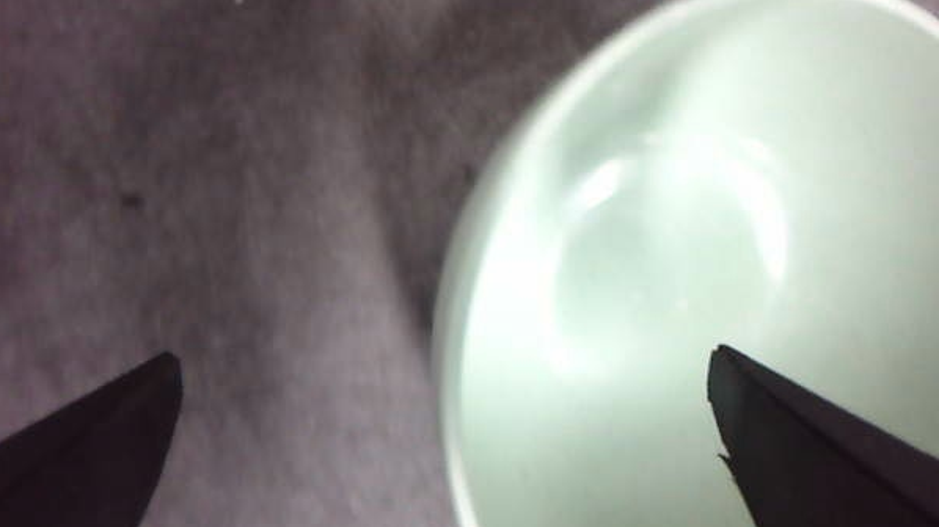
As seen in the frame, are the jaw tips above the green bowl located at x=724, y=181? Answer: No.
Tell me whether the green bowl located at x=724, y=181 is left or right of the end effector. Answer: Right, I think.
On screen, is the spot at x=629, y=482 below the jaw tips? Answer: Yes.
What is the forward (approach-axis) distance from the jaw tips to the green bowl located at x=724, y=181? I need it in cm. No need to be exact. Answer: Approximately 6 cm.
